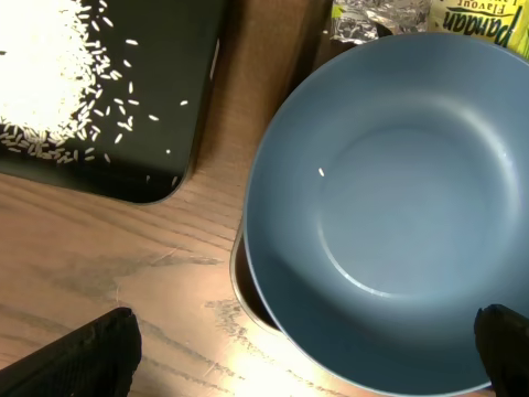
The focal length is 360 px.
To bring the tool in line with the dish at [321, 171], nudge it right.
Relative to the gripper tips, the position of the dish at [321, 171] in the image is higher.
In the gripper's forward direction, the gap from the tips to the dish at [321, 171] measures 6 in.
